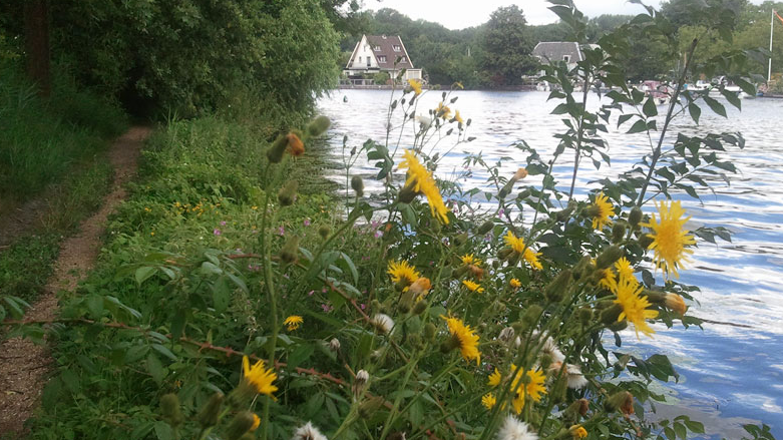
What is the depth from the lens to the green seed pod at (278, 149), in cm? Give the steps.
Edge pixels: (284, 134), (270, 163)
Physical size across the view ≈ 4.1 cm
Size in pixels = √((284 − 270)² + (163 − 134)²) = 32 px
Focal length ≈ 650 px
Depth = focal length × physical size / size in pixels = 650 × 4.1 / 32 = 83.3 cm
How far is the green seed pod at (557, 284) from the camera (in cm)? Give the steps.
Edge pixels: (567, 269), (550, 302)
Physical size across the view ≈ 4.6 cm
Size in pixels = √((567 − 550)² + (302 − 269)²) = 37 px
Depth = focal length × physical size / size in pixels = 650 × 4.6 / 37 = 80.8 cm
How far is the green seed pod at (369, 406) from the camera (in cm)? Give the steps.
Edge pixels: (359, 415), (382, 397)
Physical size across the view ≈ 3.6 cm
Size in pixels = √((382 − 359)² + (415 − 397)²) = 29 px
Depth = focal length × physical size / size in pixels = 650 × 3.6 / 29 = 80.7 cm
